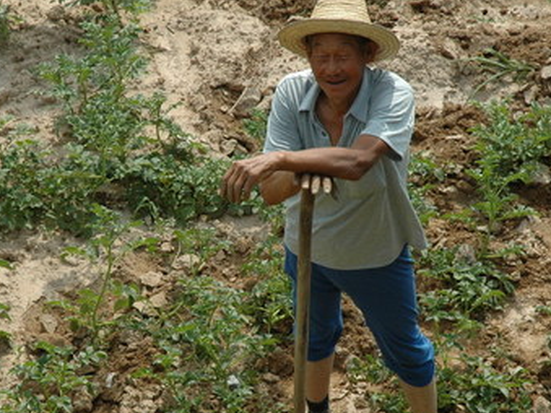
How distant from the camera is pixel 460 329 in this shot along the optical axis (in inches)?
402

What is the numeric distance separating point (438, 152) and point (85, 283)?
217 cm

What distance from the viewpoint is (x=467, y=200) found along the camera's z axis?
11.8 m

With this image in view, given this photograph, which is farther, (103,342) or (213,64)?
(213,64)

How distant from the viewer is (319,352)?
8.87m

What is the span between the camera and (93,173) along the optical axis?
11643 millimetres

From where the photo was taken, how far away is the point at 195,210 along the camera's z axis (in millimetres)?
11729

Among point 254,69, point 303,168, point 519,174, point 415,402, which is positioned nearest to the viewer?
point 303,168

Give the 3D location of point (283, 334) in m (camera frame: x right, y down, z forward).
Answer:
(0.04, 0.57, 10.58)

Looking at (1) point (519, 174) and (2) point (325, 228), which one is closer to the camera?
(2) point (325, 228)

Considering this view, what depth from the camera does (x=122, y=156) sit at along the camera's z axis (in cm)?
1199

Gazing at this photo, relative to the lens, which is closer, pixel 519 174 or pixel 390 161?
pixel 390 161

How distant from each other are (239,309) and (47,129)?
2383 mm

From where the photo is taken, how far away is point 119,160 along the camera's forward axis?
1197 cm

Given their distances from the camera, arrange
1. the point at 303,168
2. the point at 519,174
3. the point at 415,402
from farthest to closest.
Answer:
the point at 519,174
the point at 415,402
the point at 303,168

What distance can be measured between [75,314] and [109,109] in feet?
5.83

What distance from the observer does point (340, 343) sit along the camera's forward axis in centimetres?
1060

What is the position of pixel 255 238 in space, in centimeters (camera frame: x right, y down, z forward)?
(-10, 16, 1157)

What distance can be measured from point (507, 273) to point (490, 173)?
54cm

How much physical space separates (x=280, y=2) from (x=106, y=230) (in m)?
3.36

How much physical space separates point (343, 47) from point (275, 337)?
2.72 m

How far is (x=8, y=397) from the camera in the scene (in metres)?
9.49

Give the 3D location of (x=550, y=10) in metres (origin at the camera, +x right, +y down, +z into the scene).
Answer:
(1.57, -1.12, 13.55)
